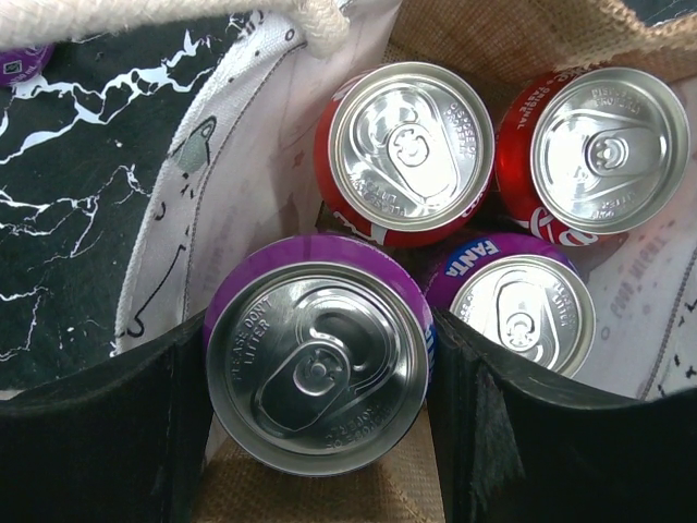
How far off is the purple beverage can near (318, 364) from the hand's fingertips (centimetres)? Around 4.5 cm to the purple beverage can near (318, 364).
